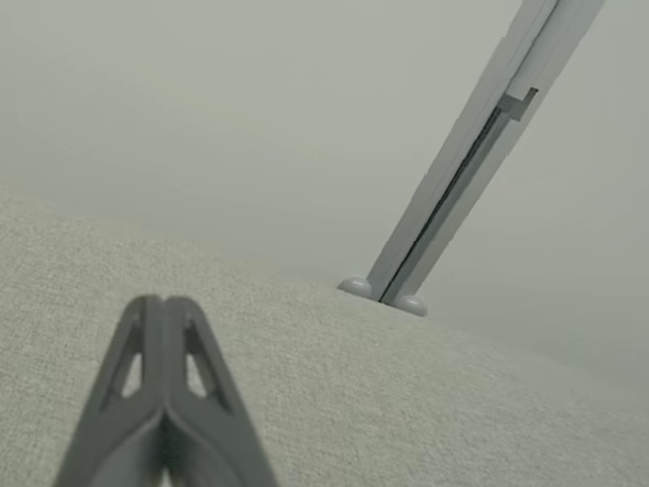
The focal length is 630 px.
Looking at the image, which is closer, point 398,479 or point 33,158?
point 398,479

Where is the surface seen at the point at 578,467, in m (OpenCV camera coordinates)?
(0.133, 0.120, 0.364)

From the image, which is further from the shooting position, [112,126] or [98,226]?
[112,126]

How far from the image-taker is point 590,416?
43.1 cm

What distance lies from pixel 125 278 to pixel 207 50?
0.36 m

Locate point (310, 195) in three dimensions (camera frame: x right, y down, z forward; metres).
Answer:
(-0.017, -0.054, 0.721)

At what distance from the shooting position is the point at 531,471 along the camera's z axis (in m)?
0.34

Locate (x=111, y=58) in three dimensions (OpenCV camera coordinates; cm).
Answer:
(-21.8, -19.4, 62.7)

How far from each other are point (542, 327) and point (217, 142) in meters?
0.46

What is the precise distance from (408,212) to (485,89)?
0.485ft

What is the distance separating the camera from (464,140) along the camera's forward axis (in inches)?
28.17

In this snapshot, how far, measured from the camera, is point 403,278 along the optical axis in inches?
31.05

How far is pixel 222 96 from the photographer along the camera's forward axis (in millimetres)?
659

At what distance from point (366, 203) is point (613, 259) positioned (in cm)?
29.0

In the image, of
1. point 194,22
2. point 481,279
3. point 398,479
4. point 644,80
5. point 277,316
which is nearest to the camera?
point 398,479

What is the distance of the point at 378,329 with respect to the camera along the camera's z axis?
1.375ft

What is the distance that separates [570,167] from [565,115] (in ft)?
0.19

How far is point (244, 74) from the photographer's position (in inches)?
25.69

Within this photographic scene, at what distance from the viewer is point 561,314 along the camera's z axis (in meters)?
0.82

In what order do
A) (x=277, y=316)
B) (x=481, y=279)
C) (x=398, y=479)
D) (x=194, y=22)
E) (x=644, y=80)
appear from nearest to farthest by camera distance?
(x=398, y=479) < (x=277, y=316) < (x=194, y=22) < (x=644, y=80) < (x=481, y=279)

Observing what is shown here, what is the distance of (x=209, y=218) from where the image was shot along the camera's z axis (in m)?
0.72

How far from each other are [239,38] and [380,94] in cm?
15.6

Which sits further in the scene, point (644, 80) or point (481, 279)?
point (481, 279)
